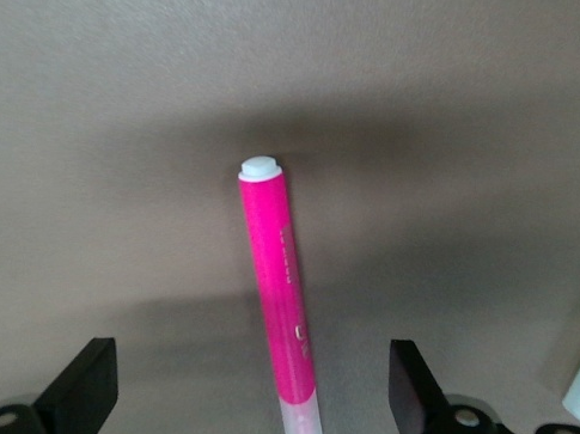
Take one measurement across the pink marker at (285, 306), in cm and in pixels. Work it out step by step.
Actual size ≈ 1.4 cm
Endpoints: (263, 310), (302, 304)
Size in pixels = √((302 - 263)² + (310 - 304)²) = 39 px
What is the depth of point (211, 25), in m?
0.146
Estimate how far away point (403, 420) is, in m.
0.131
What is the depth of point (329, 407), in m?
0.192
